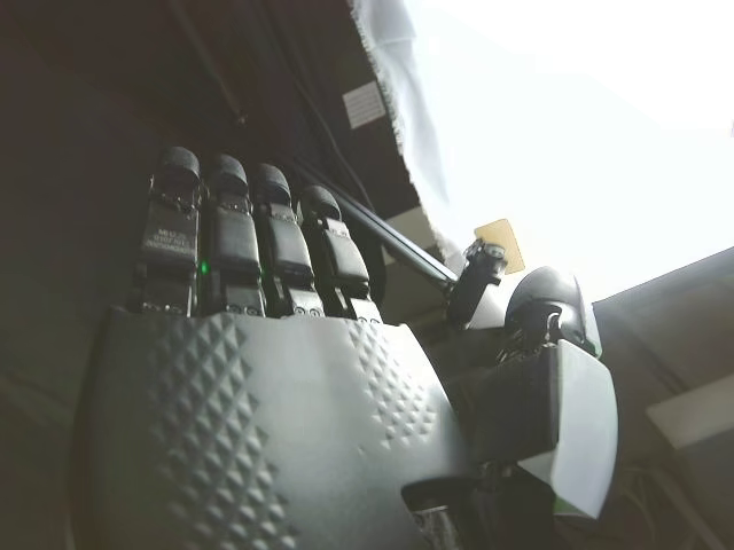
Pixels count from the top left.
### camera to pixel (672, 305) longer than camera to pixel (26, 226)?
yes

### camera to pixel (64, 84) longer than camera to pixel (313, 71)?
no

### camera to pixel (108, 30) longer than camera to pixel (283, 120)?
no

